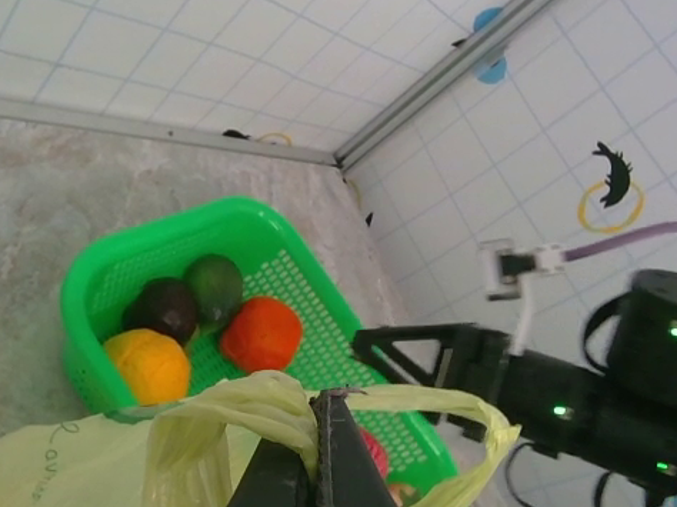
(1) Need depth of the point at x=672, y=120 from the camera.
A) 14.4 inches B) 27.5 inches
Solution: B
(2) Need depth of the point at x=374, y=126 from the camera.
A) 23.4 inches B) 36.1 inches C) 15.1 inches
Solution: B
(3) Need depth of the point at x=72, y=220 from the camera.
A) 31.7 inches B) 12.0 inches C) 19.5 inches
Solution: C
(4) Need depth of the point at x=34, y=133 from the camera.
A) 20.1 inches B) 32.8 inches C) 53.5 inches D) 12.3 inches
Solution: A
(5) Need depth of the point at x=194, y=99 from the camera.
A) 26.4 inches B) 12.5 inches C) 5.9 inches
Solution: A
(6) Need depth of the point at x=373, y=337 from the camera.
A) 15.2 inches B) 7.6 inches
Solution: A
